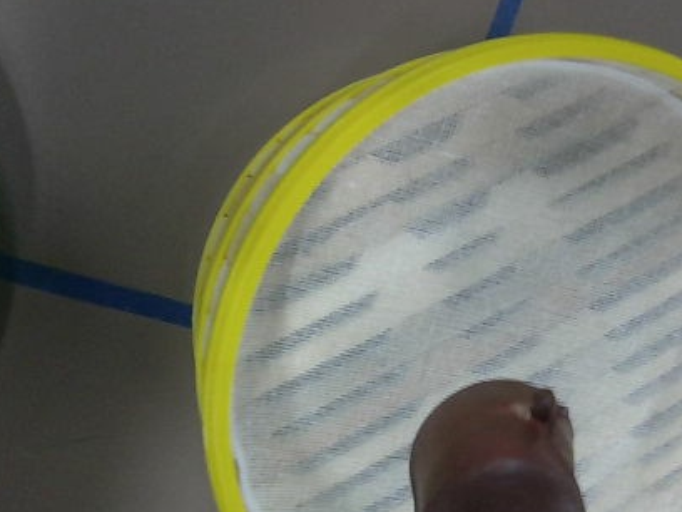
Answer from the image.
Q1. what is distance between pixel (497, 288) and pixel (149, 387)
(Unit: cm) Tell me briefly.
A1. About 15.7 centimetres apart.

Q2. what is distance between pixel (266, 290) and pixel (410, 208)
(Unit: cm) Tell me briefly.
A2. About 5.4 centimetres apart.

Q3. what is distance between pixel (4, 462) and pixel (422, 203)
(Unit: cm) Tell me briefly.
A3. About 20.5 centimetres apart.

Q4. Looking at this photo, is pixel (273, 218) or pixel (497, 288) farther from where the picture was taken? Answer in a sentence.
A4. Pixel (497, 288) lies farther out.

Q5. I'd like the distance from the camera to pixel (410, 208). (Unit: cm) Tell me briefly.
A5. 25.6 centimetres.

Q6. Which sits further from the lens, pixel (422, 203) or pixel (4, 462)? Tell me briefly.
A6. Looks like pixel (4, 462).

